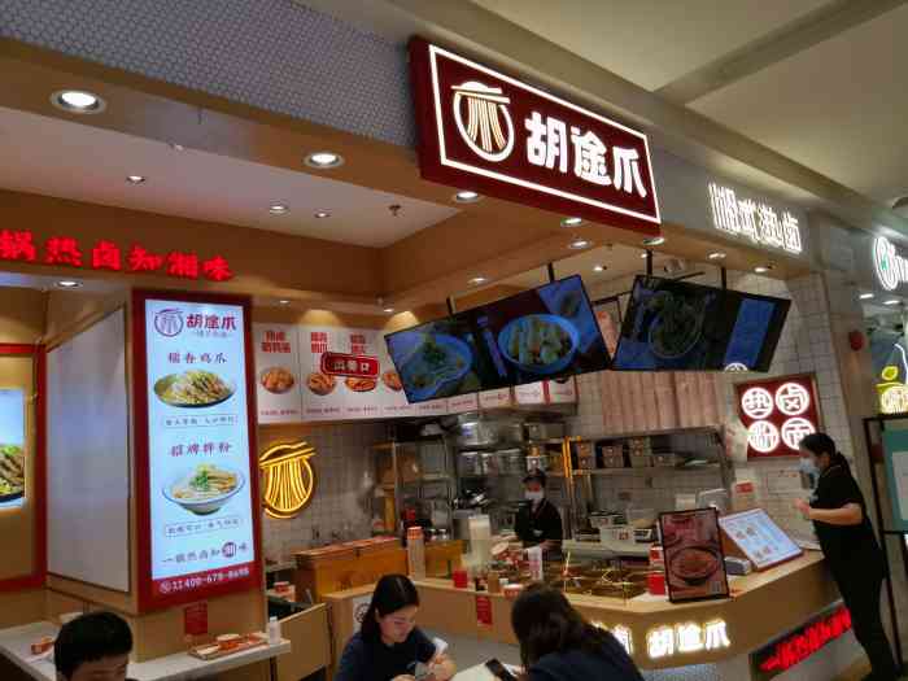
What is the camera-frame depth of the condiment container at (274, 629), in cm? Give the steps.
Edges: (272, 617), (275, 642)
Real span across the line of sight ≈ 13.2 cm
Span in the image = √((275 − 272)² + (642 − 617)²) = 25 px
Focal length ≈ 710 px
Distance = focal length × real span ÷ span in the image = 710 × 13.2 ÷ 25 = 374.9 cm
